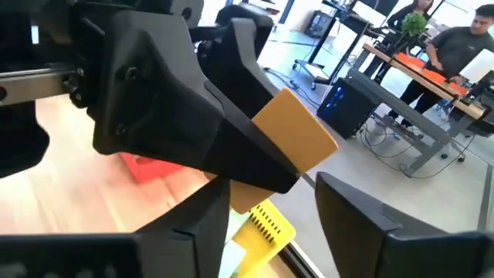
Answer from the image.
(1) how far forward must the claw go to be level with the yellow bin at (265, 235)
Solution: About 9.0 inches
